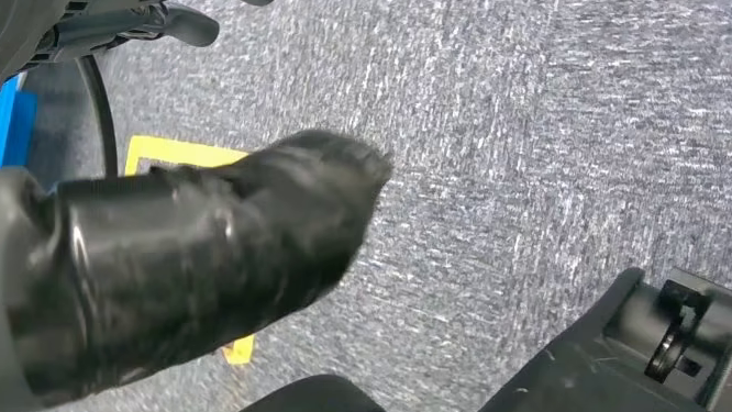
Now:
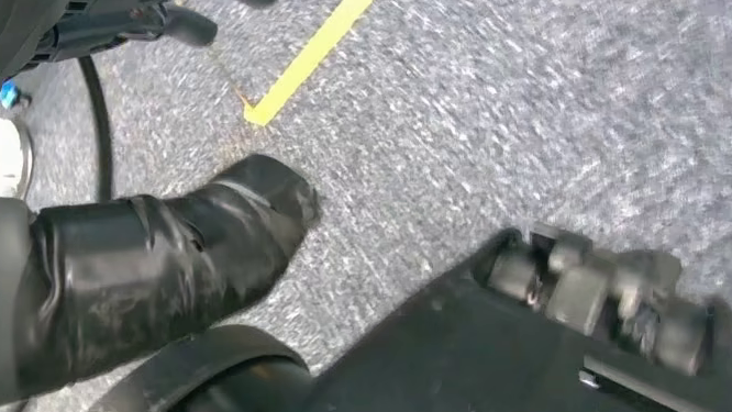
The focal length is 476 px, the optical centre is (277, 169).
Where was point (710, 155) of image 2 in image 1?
out of view
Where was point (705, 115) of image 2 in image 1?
out of view
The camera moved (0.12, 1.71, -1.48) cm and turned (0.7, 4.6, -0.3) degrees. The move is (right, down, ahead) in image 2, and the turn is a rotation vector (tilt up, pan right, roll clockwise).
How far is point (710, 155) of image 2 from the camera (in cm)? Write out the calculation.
Same point in image 1: out of view, so can't triangulate
Estimated depth ~ 20.0 cm
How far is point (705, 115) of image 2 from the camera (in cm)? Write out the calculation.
Same point in image 1: out of view, so can't triangulate
Estimated depth ~ 20.2 cm
